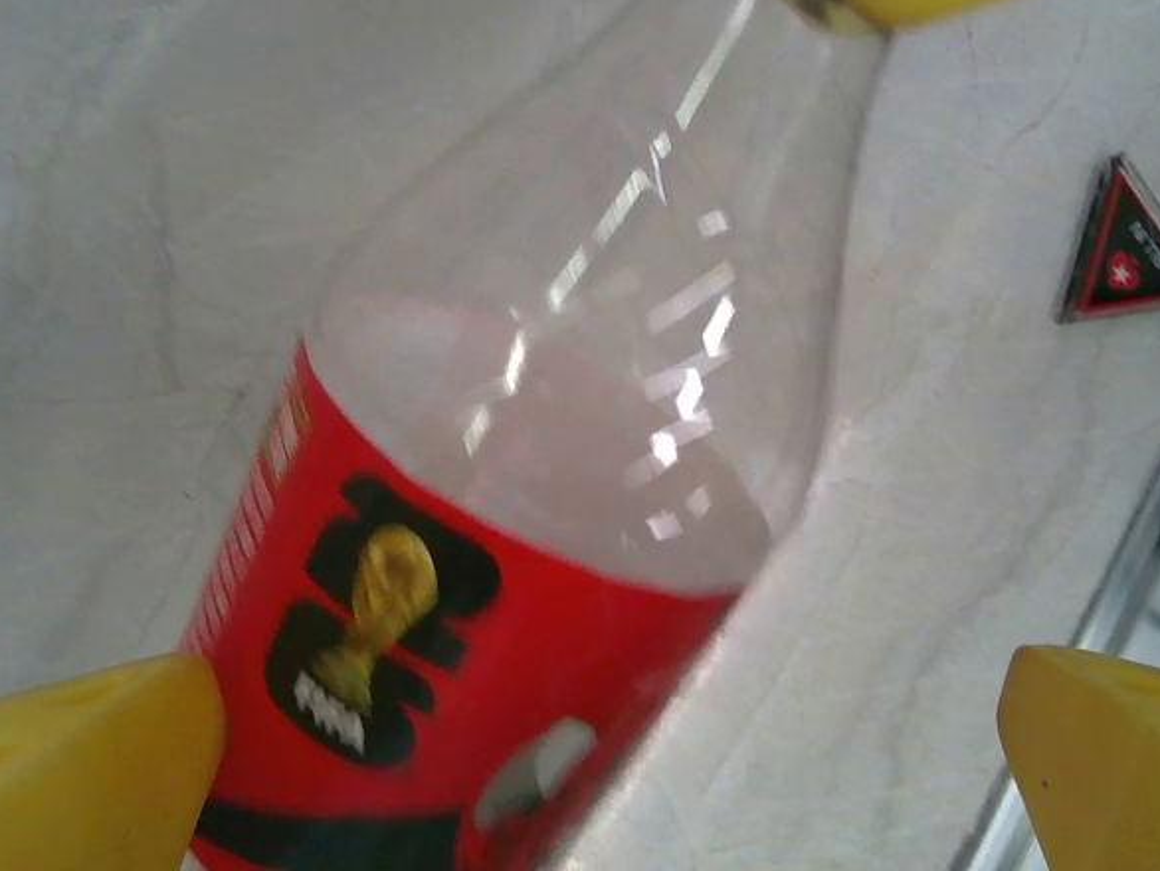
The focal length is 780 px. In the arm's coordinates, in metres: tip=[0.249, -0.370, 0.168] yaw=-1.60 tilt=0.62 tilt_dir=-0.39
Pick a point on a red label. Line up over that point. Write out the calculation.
Red label: at (438, 674)
Spot straight below the gripper: (488, 573)
Offset right in the image: about -0.020 m
Offset up in the image: about 0.005 m (measured in the arm's xy plane; from this camera angle, the point appears below the landing spot)
Image right, in the arm's axes = (cos(yaw), sin(yaw)) = (cos(-1.60), sin(-1.60)) = (-0.029, -1.000)
Image up, in the arm's axes = (-sin(yaw), cos(yaw)) = (1.000, -0.029)
Move = offset right * image right + offset up * image up = -0.020 * (-0.029, -1.000) + 0.005 * (1.000, -0.029) = (0.006, 0.020) m
Target = tip + move = (0.249, -0.370) + (0.006, 0.020) = (0.255, -0.350) m
Length of the move = sqrt(0.006^2 + 0.020^2) = 0.021 m
Lined up before moving (within 0.02 m)? 0.021 >= 0.02, so no
